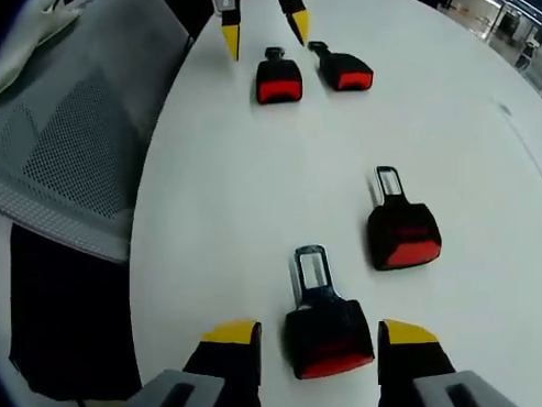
What depth would a depth sensor at the camera report for the spot at pixel x=197, y=250? Round it.
Approximately 18 cm.
Need to know if the spot at pixel x=442, y=221 is further from the camera than the spot at pixel x=319, y=140. Write 1 for yes and 0 for no.
0
What's the depth to the spot at pixel x=292, y=86? Round it.
Approximately 24 cm.
Does the spot at pixel x=321, y=370 lie beyond 20 cm of the camera? Write 1 for yes and 0 for no.
0
What's the as-the-crow-flies distance from the spot at pixel x=442, y=221 to the spot at pixel x=319, y=140? Round it.
Approximately 14 cm.
Give the depth of the spot at pixel x=228, y=288 relative to the camera. Round it.
Approximately 16 cm.
Along the viewing direction, how far away is the spot at pixel x=169, y=329? Round it.
Approximately 15 cm.
What is the true 3D distance from the spot at pixel x=321, y=370 to the spot at pixel x=228, y=288? Round it.
Approximately 9 cm.
